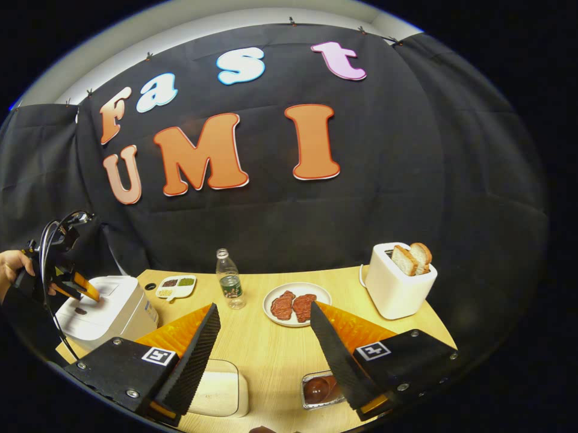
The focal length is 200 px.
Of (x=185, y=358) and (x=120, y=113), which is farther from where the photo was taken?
(x=120, y=113)

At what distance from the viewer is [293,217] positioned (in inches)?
28.82

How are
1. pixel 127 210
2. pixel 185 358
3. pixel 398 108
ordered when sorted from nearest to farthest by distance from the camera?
pixel 185 358, pixel 398 108, pixel 127 210

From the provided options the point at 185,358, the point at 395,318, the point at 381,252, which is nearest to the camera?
the point at 185,358

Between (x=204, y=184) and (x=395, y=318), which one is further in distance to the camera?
(x=204, y=184)

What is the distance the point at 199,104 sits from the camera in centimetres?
56.1

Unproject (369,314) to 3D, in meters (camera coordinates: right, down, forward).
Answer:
(0.241, 0.307, 0.447)

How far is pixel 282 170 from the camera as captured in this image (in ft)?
2.216

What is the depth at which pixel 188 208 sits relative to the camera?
0.707 metres

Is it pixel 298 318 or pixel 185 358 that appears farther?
pixel 298 318

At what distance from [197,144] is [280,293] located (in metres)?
0.674

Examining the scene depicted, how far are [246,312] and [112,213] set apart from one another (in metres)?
0.934

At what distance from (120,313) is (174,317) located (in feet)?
0.875

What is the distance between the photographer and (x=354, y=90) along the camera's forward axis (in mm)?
576

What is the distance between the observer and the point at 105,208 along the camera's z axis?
71.5 cm

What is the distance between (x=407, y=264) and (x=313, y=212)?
41.7cm

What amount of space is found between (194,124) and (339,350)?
0.799 meters

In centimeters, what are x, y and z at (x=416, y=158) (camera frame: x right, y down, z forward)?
(54.8, -27.2, 64.1)

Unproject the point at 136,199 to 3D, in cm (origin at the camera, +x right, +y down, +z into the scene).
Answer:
(-70.5, -9.5, 69.3)

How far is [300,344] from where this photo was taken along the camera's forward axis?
375 millimetres

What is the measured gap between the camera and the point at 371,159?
0.661 metres

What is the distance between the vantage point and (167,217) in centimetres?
71.7

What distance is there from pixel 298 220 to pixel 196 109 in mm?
638
